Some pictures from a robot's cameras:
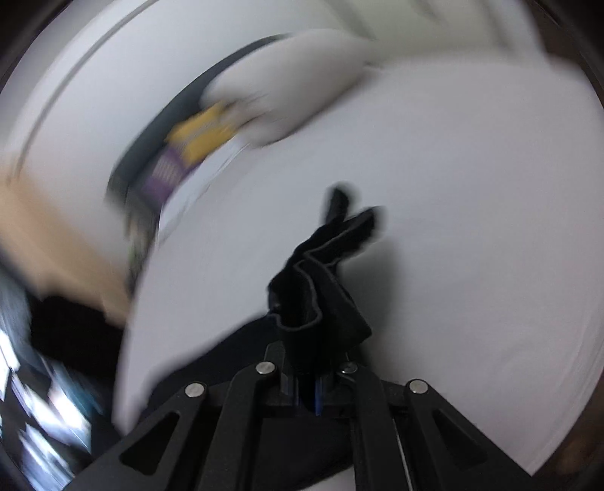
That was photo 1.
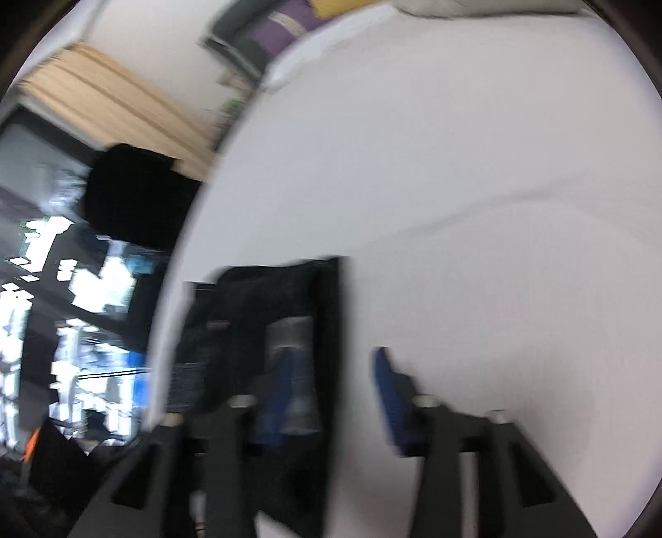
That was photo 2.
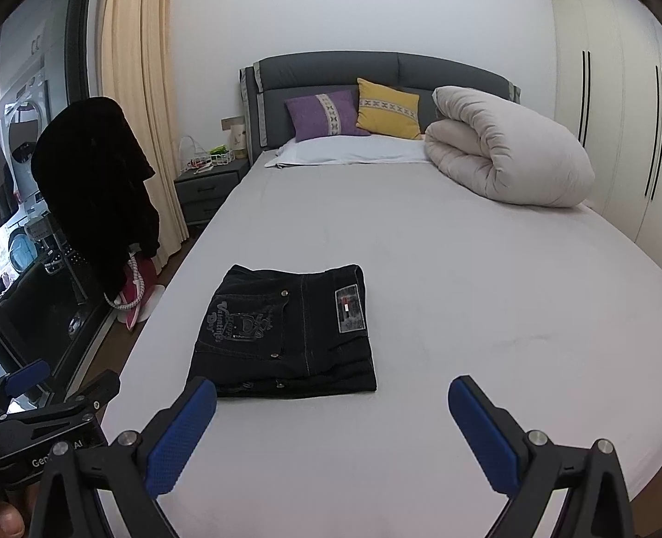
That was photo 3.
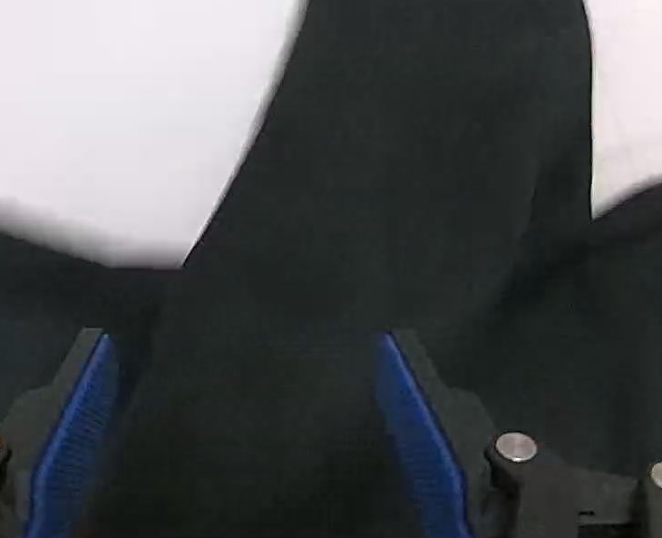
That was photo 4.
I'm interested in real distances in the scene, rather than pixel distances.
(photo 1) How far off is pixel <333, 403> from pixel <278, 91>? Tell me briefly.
Close to 0.928m.
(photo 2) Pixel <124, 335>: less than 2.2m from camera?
yes
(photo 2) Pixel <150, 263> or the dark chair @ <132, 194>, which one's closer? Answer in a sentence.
The dark chair @ <132, 194> is nearer.
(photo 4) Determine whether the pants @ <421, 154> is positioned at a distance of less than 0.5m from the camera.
yes
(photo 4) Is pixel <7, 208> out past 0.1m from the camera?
yes
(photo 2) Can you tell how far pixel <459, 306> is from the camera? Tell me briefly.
Close to 0.155m.
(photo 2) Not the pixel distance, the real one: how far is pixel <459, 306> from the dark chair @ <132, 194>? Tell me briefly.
~1.668m
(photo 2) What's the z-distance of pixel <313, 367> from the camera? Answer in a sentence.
The camera is 0.193m from pixel <313, 367>.
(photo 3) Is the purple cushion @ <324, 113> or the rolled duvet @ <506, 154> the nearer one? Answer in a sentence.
The rolled duvet is closer to the camera.
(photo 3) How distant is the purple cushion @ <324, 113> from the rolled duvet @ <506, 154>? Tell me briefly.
approx 1.238m
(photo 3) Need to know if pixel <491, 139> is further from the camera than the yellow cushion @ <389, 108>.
no
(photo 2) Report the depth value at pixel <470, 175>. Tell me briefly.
Somewhere near 0.182m.
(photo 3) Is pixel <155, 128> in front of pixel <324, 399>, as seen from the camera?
no
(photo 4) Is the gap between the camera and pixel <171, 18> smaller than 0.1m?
no
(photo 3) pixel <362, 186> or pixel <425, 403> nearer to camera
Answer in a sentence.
Pixel <425, 403> is closer to the camera.
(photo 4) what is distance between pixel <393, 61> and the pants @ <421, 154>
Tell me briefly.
Around 0.059m.
